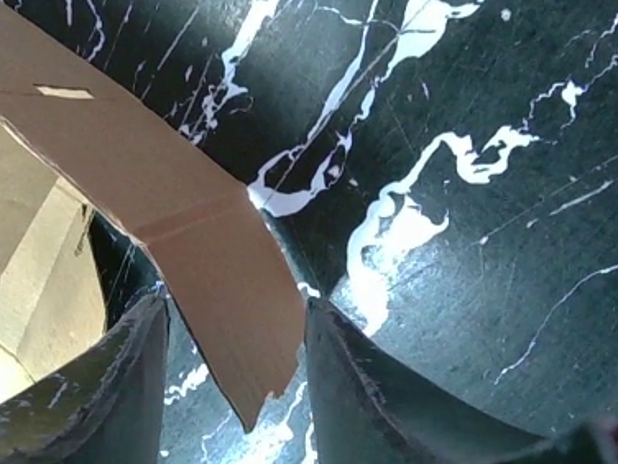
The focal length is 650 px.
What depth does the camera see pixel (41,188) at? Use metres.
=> 0.176 m
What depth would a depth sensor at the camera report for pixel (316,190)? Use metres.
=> 0.216 m
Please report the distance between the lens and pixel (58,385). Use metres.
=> 0.088 m
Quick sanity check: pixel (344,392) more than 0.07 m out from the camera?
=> yep
